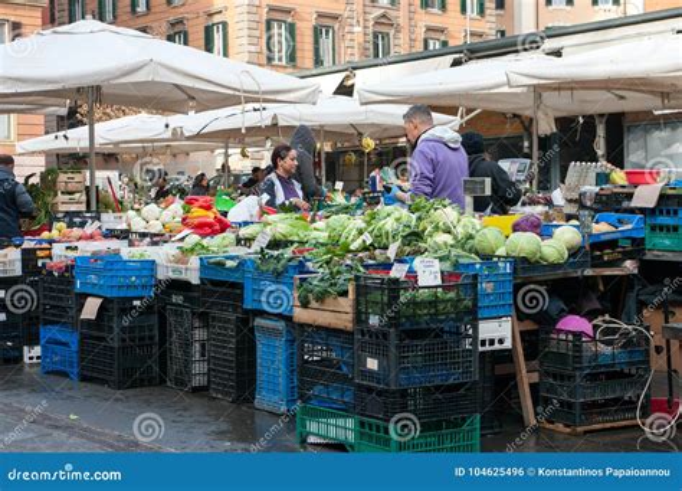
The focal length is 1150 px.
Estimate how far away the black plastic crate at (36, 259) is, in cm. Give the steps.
Endpoints: (21, 259), (51, 259)
Real size ≈ 26.6 cm
Apparent size = 51 - 21 = 30 px
Distance = focal length × real size / apparent size = 1150 × 26.6 / 30 = 1019.7 cm
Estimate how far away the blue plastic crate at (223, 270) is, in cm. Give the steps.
Endpoints: (199, 265), (245, 269)
Real size ≈ 31.6 cm
Apparent size = √((245 - 199)² + (269 - 265)²) = 46 px
Distance = focal length × real size / apparent size = 1150 × 31.6 / 46 = 790.0 cm
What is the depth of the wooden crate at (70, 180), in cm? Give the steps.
Endpoints: (56, 181), (85, 181)
Real size ≈ 30.8 cm
Apparent size = 85 - 56 = 29 px
Distance = focal length × real size / apparent size = 1150 × 30.8 / 29 = 1221.4 cm
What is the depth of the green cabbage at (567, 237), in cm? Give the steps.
Endpoints: (555, 229), (578, 249)
Real size ≈ 19.6 cm
Apparent size = √((578 - 555)² + (249 - 229)²) = 30 px
Distance = focal length × real size / apparent size = 1150 × 19.6 / 30 = 751.3 cm
